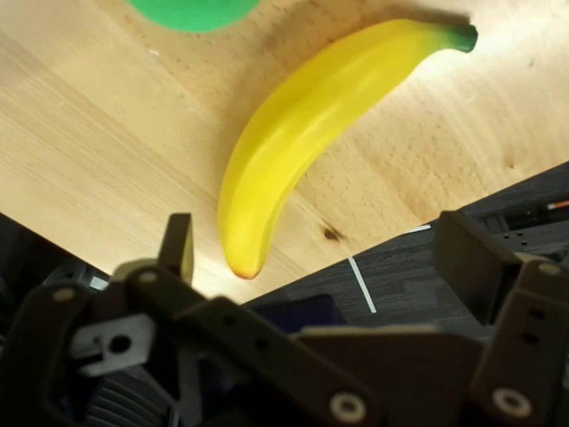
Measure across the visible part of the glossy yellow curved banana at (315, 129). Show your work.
Actual span: about 13.6 cm
Endpoints: (219, 231), (418, 22)
Apparent span = sqrt((418 - 219)^2 + (231 - 22)^2) = 289 px
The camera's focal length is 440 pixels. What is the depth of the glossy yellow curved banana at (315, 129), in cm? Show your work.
Depth = focal length * actual span / apparent span = 440 * 13.6 / 289 = 20.7 cm
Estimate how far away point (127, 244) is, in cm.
30.2
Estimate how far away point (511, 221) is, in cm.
122.6
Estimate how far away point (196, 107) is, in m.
0.224
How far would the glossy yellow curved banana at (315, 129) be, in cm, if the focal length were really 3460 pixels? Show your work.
Depth = focal length * actual span / apparent span = 3460 * 13.6 / 289 = 162.8 cm
